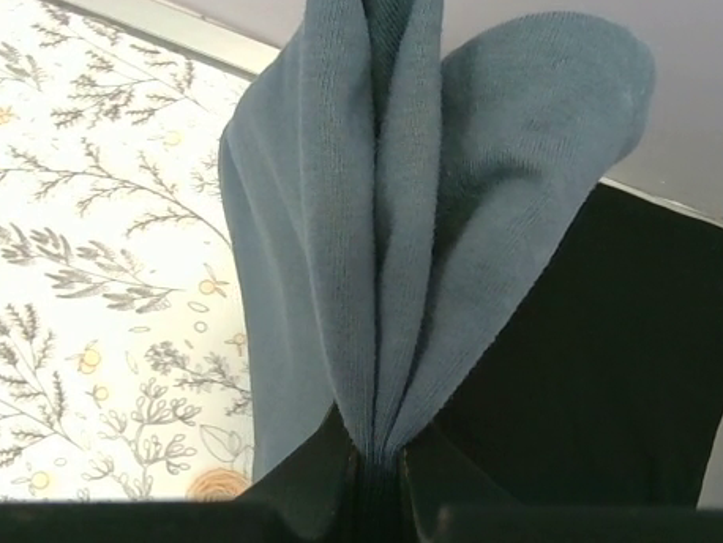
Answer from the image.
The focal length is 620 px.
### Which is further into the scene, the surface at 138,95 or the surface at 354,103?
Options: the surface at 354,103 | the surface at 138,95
the surface at 138,95

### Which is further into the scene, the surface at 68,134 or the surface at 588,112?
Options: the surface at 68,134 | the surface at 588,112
the surface at 68,134

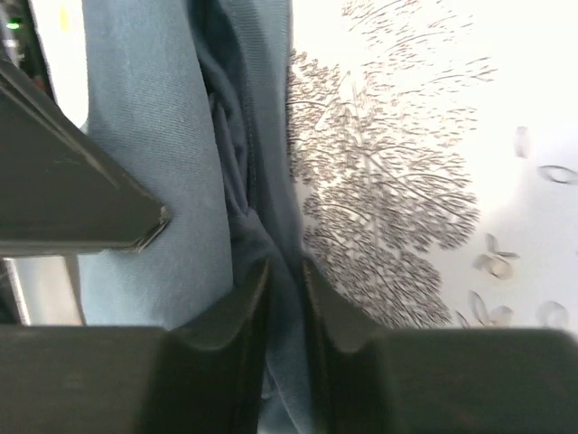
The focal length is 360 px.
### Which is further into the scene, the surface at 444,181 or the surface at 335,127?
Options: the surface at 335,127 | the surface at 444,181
the surface at 335,127

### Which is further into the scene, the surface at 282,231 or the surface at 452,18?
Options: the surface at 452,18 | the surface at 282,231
the surface at 282,231

